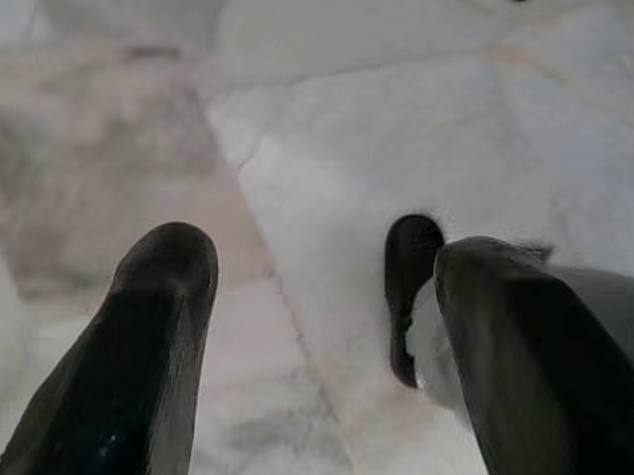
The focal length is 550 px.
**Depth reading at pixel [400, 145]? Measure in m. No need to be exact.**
about 0.63 m

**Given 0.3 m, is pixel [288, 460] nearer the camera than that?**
no

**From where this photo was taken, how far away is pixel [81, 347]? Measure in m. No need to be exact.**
about 0.07 m

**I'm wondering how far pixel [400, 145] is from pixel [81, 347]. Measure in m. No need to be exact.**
about 0.58 m

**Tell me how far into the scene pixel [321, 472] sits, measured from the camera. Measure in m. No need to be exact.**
about 0.63 m

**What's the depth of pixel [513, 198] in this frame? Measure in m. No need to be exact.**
about 0.62 m

